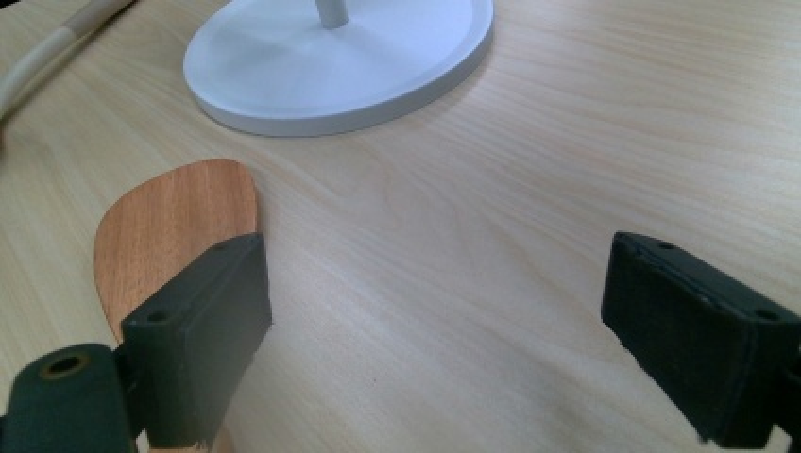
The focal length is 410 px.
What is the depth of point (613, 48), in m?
0.233
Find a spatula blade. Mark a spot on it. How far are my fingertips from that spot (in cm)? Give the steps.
Where the fingertips would meet: at (432, 249), depth ≈ 11.2 cm
Spatula blade: at (174, 227), depth ≈ 18.4 cm
Ahead = object depth - fingertip depth = 18.4 - 11.2 = 7.2 cm
Right of the fingertips ≈ -11.0 cm
Down from the fingertips ≈ -0.6 cm
Total distance = √(ahead² + right² + down²) = √(7.2² + (-11.0)² + (-0.6)²) = 13.2 cm
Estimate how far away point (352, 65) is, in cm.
23.9
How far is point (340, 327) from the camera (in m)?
0.152
